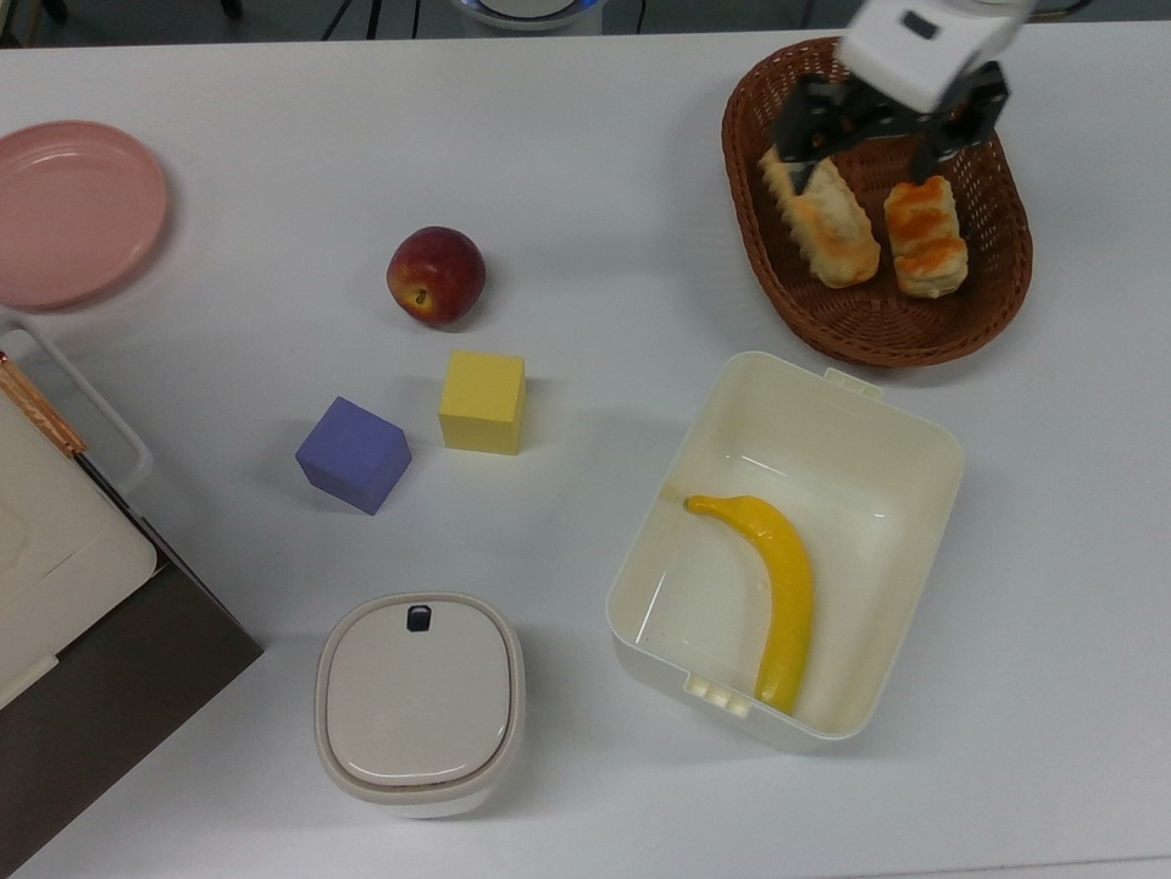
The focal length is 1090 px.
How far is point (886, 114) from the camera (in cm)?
70.7
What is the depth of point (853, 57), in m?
0.600
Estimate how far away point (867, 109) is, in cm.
70.5
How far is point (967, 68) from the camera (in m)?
0.613
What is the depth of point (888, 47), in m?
0.592
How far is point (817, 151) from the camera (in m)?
0.741
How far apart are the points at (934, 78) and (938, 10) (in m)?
0.038
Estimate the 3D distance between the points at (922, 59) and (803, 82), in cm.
12.3
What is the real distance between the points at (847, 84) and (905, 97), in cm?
11.5
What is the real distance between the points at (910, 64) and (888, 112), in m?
0.120
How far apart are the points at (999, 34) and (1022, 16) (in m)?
0.020
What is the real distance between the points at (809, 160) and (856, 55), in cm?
15.0
